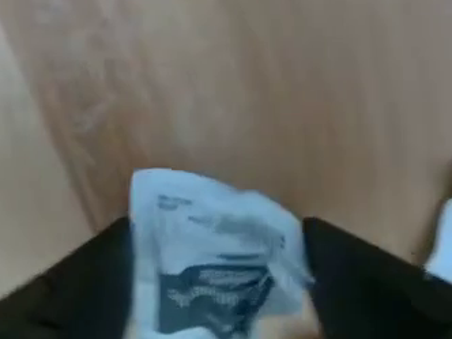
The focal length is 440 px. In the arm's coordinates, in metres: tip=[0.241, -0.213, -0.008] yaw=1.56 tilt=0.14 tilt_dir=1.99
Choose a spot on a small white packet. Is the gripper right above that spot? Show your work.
Small white packet: at (221, 264)
Going straight down, the gripper lands at: (216, 232)
Offset right in the image ~ -0.001 m
Offset up in the image ~ -0.001 m
Image right, in the arm's axes = (cos(yaw), sin(yaw)) = (cos(1.56), sin(1.56)) = (0.011, 1.000)
Image up, in the arm's axes = (-sin(yaw), cos(yaw)) = (-1.000, 0.011)
Move = offset right * image right + offset up * image up = -0.001 * (0.011, 1.000) + (-0.001) * (-1.000, 0.011) = (0.001, -0.001) m
Goal = tip + move = (0.241, -0.213) + (0.001, -0.001) = (0.242, -0.214) m
Distance to move = sqrt(0.001**2 + (-0.001)**2) = 0.001 m
Lined up (within 0.02 m)? 0.001 < 0.02, so yes
